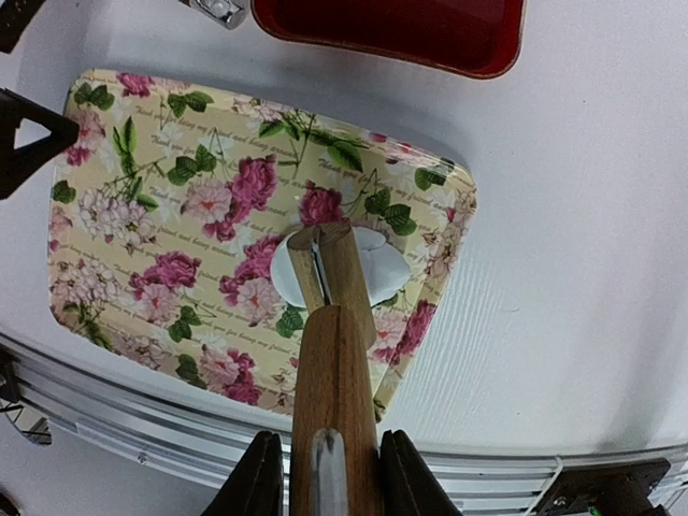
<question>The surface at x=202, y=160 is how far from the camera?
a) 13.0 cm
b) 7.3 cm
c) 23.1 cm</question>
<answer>c) 23.1 cm</answer>
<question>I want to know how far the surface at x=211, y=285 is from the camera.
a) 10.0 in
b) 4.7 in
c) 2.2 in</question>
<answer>a) 10.0 in</answer>
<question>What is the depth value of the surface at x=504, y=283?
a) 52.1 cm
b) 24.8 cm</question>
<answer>b) 24.8 cm</answer>
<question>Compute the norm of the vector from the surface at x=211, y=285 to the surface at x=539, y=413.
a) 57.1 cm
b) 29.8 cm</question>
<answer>b) 29.8 cm</answer>
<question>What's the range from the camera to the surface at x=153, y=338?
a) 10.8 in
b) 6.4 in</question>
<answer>a) 10.8 in</answer>
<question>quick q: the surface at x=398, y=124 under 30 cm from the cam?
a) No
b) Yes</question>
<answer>b) Yes</answer>
